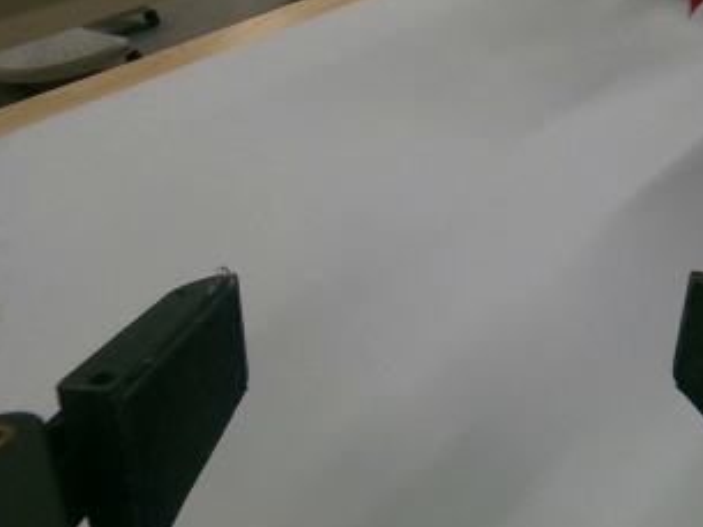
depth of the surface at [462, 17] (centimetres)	38.6
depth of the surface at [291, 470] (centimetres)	17.2
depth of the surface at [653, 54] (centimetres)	31.7
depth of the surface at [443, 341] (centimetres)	19.6
